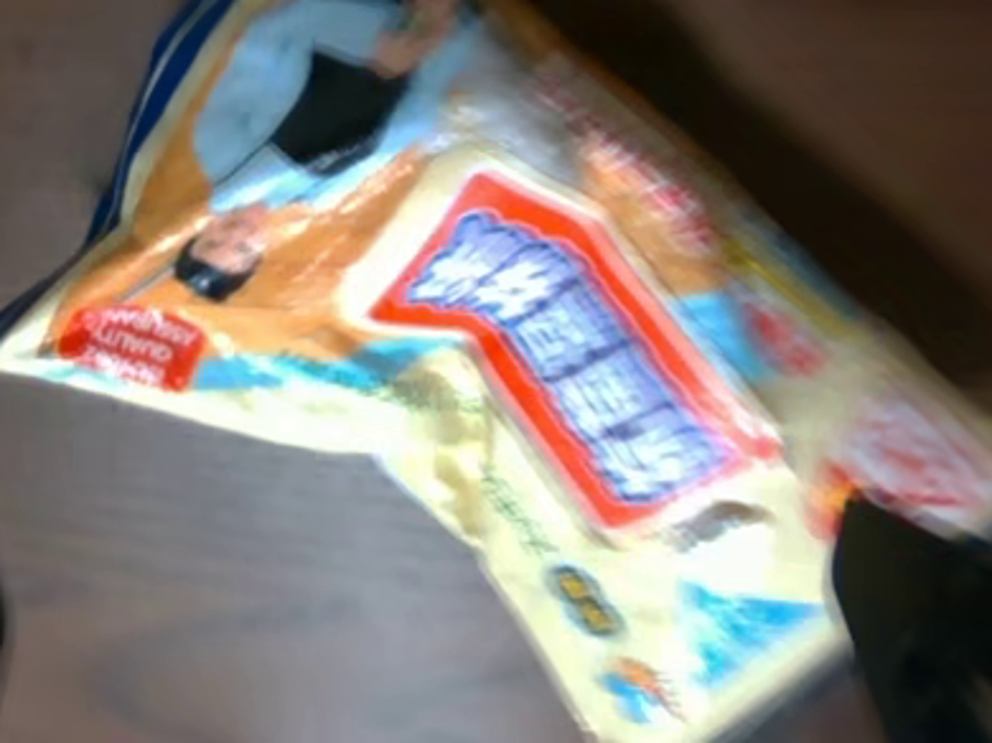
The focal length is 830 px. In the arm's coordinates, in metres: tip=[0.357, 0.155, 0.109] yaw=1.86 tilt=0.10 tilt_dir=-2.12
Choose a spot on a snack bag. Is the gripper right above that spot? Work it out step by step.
Snack bag: at (428, 268)
Where the gripper would land: (417, 322)
Gap right in the picture ≈ 0.002 m
Gap up in the picture ≈ 0.013 m
Picture right, in the arm's axes = (cos(yaw), sin(yaw)) = (cos(1.86), sin(1.86)) = (-0.285, 0.958)
Picture up, in the arm's axes = (-sin(yaw), cos(yaw)) = (-0.958, -0.285)
Move = gap right × picture right + gap up × picture up = 0.002 × (-0.285, 0.958) + 0.013 × (-0.958, -0.285) = (-0.013, -0.002) m
Target = tip + move = (0.357, 0.155) + (-0.013, -0.002) = (0.344, 0.153) m
Length of the move = √((-0.013)² + (-0.002)²) = 0.013 m
Lined up (within 0.02 m)? 0.013 < 0.02, so yes
